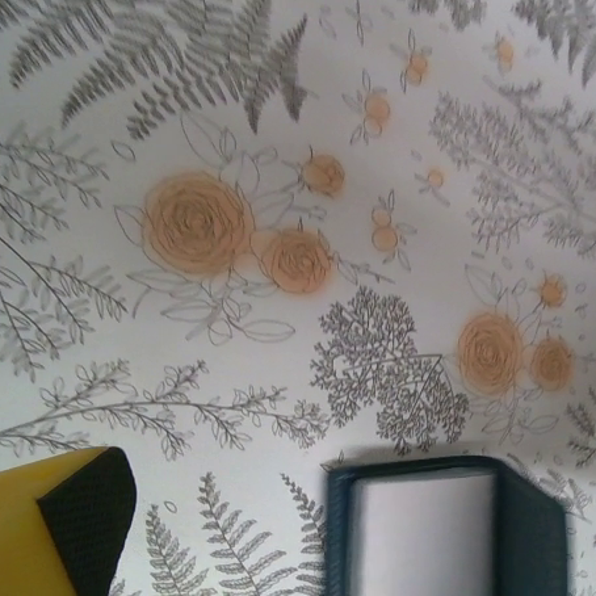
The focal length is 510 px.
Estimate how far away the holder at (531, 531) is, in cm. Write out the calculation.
Physical size ≈ 9.2 cm
Edge pixels: (326, 525), (566, 525)
Size in the image = 566 - 326 = 240 px
Distance from the camera = focal length × physical size / size in the image = 510 × 9.2 / 240 = 19.6 cm
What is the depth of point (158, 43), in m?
0.193
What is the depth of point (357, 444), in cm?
21.2
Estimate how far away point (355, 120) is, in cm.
23.0
